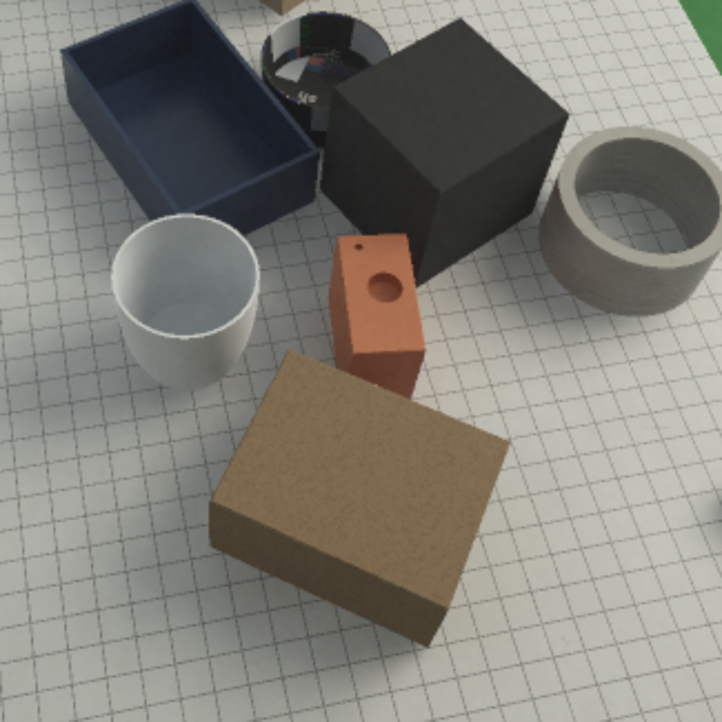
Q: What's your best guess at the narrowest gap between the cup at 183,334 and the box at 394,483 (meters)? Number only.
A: 0.02
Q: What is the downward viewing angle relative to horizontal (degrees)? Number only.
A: 60
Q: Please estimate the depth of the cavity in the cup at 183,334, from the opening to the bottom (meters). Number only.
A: 0.07
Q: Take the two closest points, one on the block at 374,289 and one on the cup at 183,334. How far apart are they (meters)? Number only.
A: 0.04
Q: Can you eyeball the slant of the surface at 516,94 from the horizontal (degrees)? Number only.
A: 0
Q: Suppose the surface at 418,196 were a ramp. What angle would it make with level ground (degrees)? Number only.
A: 90
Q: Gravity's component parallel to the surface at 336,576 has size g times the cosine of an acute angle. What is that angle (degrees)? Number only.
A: 0
